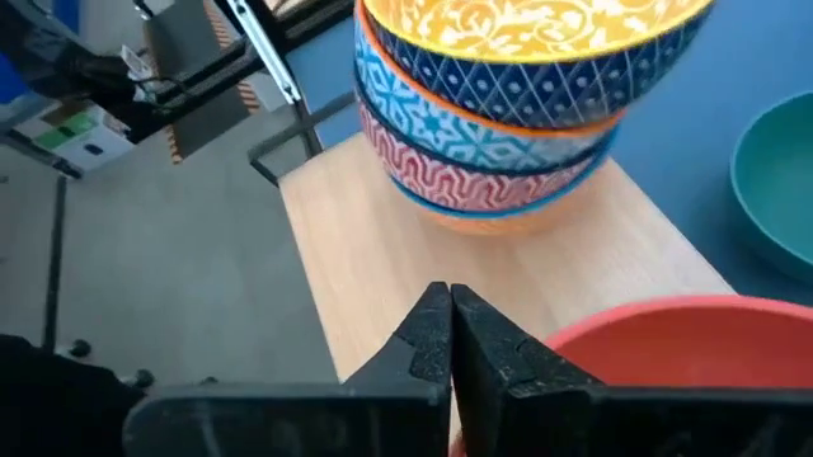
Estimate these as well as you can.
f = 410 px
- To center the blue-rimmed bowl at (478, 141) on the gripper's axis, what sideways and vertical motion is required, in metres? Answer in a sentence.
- In the gripper's frame, pointing the fingers straight at the blue-rimmed bowl at (478, 141) calls for a shift of 0.011 m right and 0.036 m up.
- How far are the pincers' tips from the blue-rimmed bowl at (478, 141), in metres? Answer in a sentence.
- Measured at the fingertips, my distance to the blue-rimmed bowl at (478, 141) is 0.055 m.
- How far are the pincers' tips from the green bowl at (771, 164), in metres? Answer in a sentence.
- From the fingertips, the distance to the green bowl at (771, 164) comes to 0.347 m.
